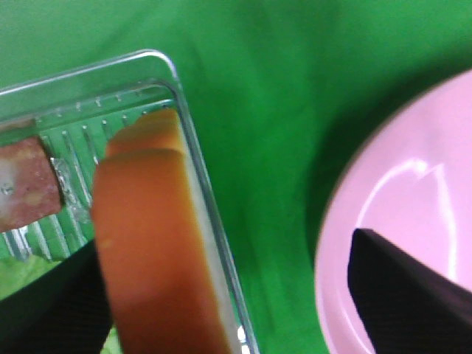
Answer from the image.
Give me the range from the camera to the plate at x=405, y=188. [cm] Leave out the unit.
19.2
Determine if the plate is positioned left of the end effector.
no
